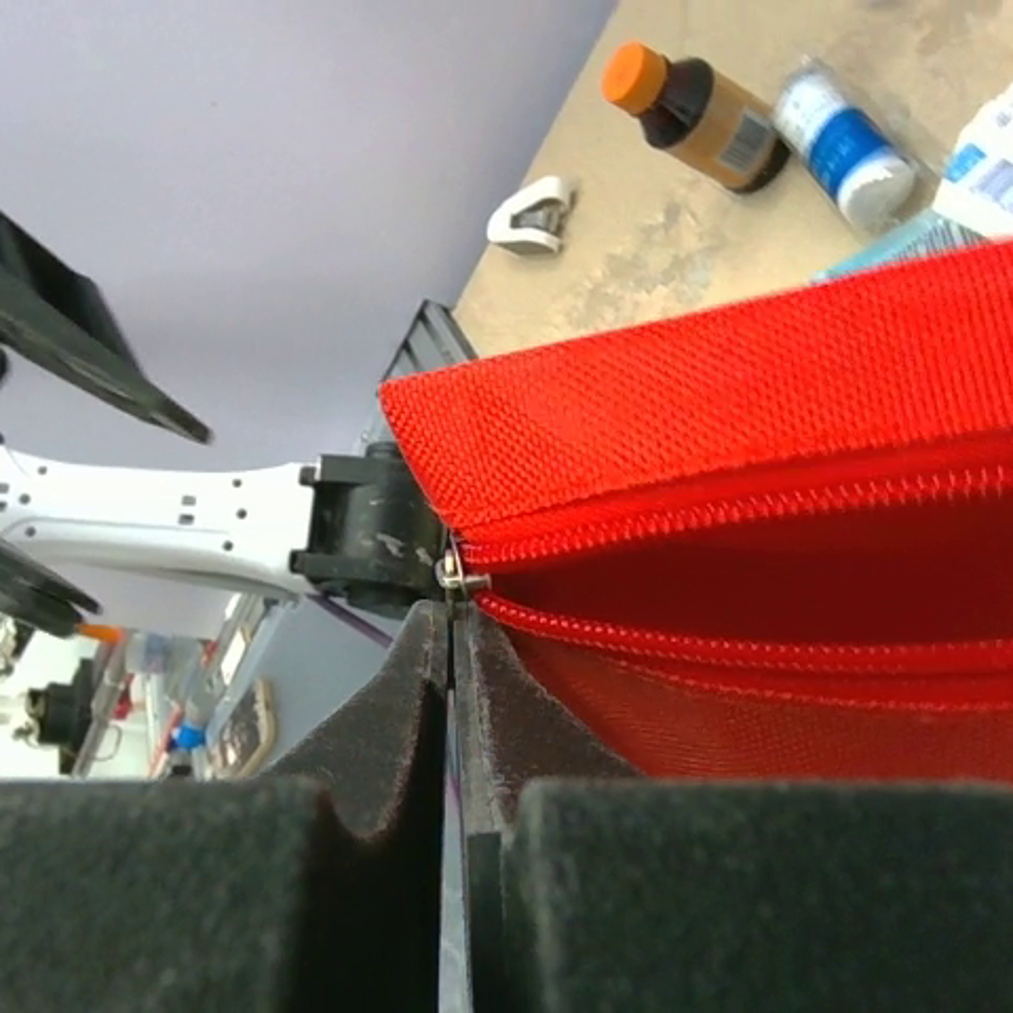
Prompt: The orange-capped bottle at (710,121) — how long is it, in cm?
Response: The actual length of the orange-capped bottle at (710,121) is close to 10.2cm.

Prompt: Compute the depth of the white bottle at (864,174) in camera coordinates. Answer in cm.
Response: Measured from the camera, the white bottle at (864,174) is 38.7cm away.

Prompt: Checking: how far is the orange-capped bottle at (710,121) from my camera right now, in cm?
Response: Along the camera's viewing axis, the orange-capped bottle at (710,121) is 43.6cm out.

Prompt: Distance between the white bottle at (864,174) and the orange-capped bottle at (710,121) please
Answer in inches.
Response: The white bottle at (864,174) and the orange-capped bottle at (710,121) sit about 3.3in from each other.

